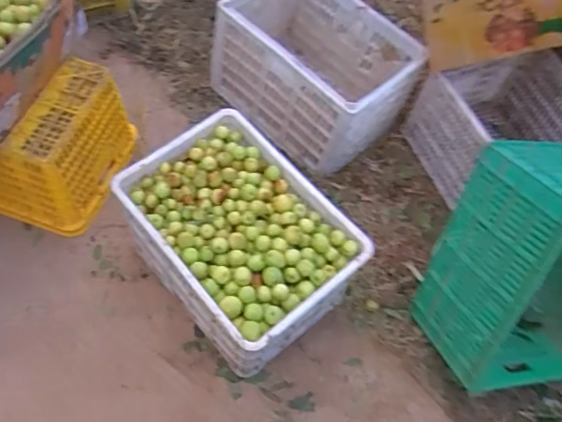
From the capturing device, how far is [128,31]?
1.800 metres

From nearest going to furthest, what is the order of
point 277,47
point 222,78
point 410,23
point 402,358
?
point 402,358
point 277,47
point 222,78
point 410,23

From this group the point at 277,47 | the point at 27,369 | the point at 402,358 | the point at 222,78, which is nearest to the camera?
the point at 27,369

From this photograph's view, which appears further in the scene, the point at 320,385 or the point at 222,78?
the point at 222,78

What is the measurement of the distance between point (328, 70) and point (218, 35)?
15.69 inches

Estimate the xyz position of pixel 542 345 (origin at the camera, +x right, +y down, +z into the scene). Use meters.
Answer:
(0.642, 0.332, 1.330)

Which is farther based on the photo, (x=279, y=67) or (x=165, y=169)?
(x=279, y=67)

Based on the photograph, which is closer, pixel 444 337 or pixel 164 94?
pixel 444 337

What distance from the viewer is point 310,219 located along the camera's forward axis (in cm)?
112.9

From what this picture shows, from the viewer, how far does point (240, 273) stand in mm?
1033

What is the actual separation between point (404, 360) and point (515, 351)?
0.264m

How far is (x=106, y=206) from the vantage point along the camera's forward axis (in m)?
1.398

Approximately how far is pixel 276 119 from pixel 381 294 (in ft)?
1.901

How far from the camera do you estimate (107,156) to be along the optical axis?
1382 millimetres

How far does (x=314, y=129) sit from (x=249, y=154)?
311 mm

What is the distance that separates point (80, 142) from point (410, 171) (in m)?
0.952

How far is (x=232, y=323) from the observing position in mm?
968

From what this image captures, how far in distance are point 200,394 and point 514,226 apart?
759 millimetres

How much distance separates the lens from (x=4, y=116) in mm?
1063

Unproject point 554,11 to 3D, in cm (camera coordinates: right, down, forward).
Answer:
(60.5, -44.2, 124.3)

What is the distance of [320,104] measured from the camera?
140.2cm

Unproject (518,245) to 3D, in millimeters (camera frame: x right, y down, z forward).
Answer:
(460, 68, 1058)

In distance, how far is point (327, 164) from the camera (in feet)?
5.046
